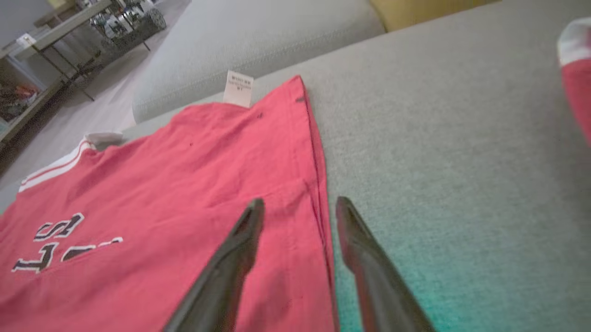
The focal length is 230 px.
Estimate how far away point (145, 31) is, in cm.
223.1
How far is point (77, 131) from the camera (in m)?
1.470
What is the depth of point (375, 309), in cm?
6.3
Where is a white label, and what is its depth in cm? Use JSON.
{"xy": [238, 83], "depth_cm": 22.7}
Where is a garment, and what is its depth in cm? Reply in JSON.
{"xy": [130, 216], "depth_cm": 18.2}
